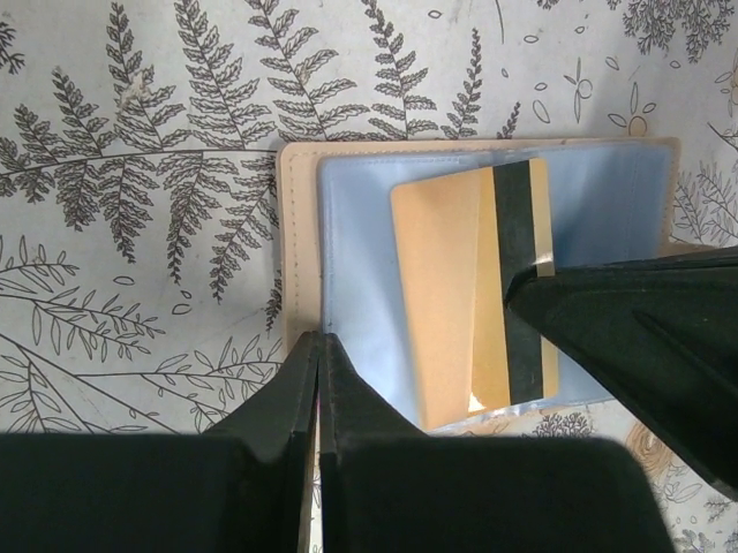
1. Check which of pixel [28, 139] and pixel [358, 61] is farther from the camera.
pixel [358, 61]
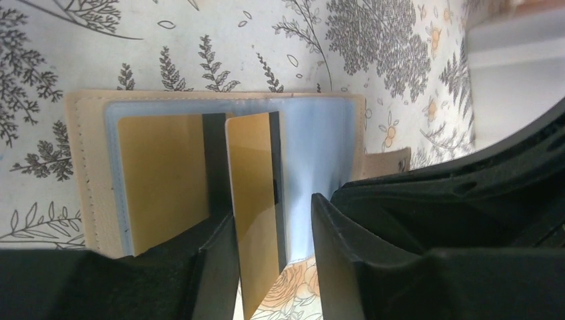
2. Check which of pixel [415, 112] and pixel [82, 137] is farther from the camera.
pixel [415, 112]
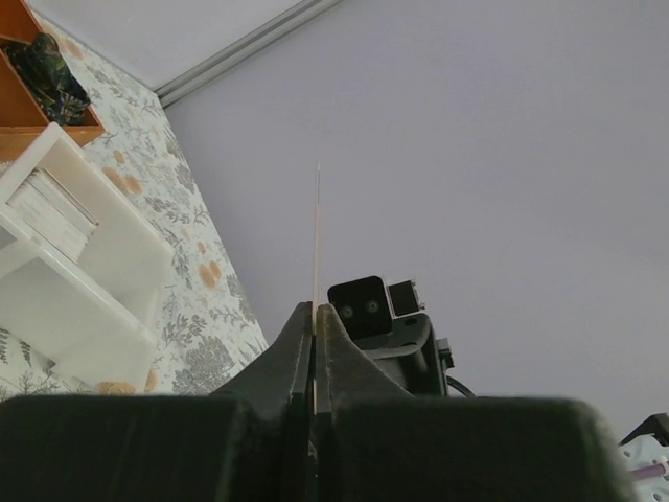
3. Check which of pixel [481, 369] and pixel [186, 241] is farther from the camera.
pixel [481, 369]
